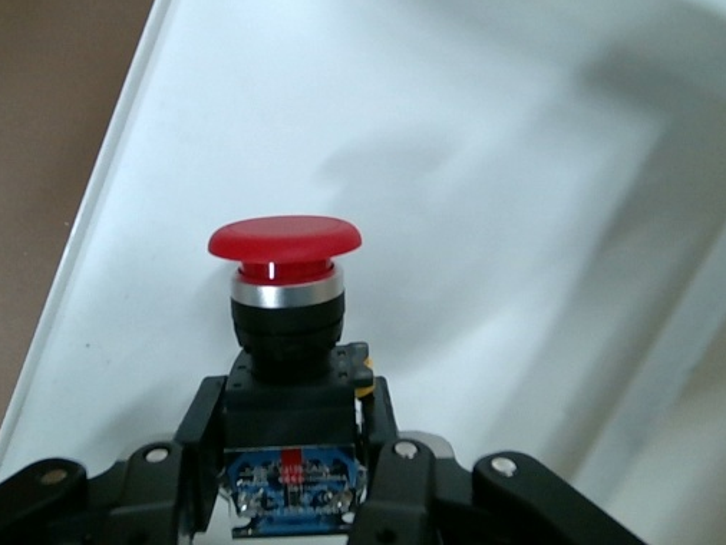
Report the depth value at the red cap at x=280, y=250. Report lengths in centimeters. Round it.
Around 14 centimeters.

